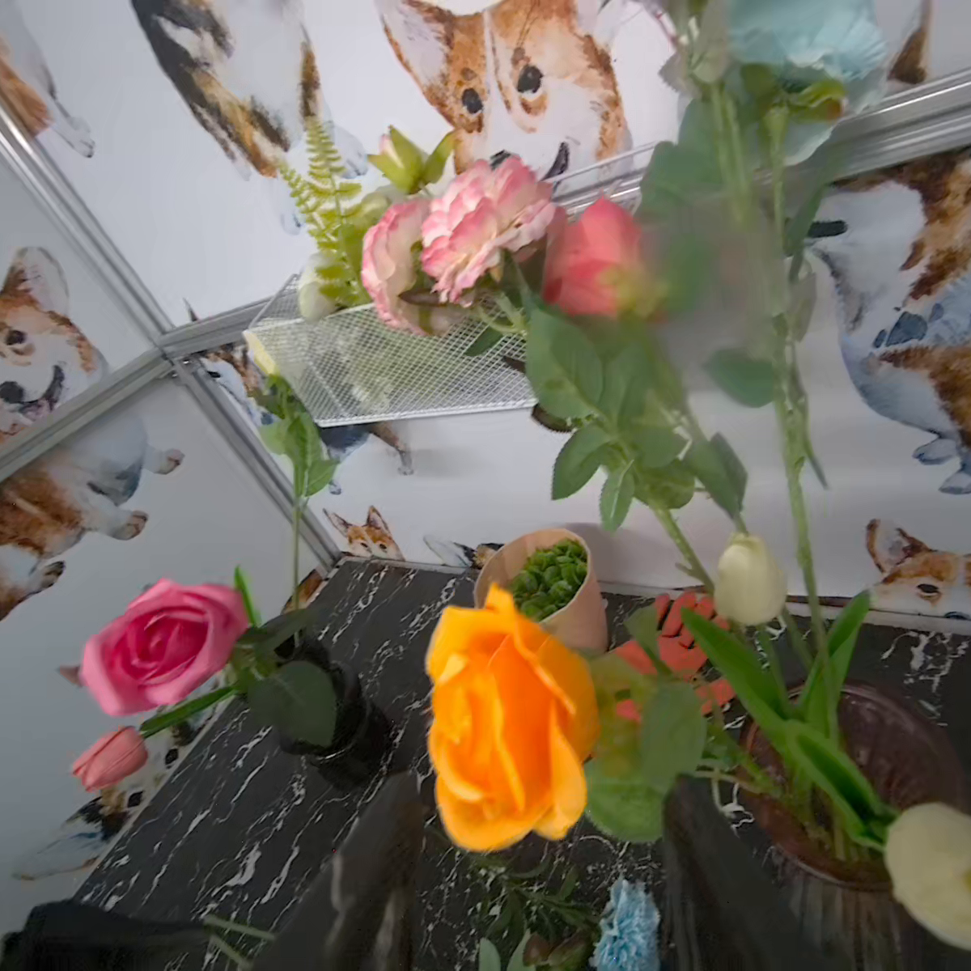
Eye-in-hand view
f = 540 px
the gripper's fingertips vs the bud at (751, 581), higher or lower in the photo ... lower
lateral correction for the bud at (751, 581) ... right
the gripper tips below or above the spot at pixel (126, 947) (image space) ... above
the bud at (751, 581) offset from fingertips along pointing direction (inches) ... 6
